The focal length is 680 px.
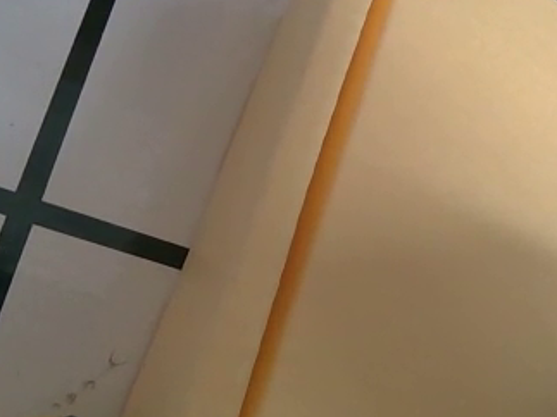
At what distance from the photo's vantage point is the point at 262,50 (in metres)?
0.13

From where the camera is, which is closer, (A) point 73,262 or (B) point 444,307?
(B) point 444,307

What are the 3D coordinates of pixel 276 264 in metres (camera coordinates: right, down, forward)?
(0.000, 0.006, 0.080)

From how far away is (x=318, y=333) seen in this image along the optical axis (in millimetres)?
80

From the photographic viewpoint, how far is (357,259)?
0.08 meters

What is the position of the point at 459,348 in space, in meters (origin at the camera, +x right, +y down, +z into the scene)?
(0.024, 0.018, 0.087)

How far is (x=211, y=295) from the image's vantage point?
8.3 cm

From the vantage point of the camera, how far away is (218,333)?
7.5cm

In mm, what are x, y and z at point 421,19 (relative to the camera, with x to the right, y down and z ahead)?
(21, -27, 96)

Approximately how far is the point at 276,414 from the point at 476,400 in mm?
28

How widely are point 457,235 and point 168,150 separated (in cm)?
5.4

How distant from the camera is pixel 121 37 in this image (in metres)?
0.12

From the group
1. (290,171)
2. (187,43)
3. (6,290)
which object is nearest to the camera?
(290,171)

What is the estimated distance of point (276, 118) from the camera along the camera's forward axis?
0.305 ft

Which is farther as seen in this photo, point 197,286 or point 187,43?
point 187,43

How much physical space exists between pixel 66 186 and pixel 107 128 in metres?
0.01

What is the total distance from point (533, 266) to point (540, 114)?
0.02 m

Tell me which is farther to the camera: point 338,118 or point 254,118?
point 254,118

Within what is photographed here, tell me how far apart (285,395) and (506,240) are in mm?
39

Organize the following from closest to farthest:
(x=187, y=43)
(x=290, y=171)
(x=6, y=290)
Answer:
(x=290, y=171) → (x=6, y=290) → (x=187, y=43)

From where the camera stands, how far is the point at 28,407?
101mm

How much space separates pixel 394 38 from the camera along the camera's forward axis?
0.09m
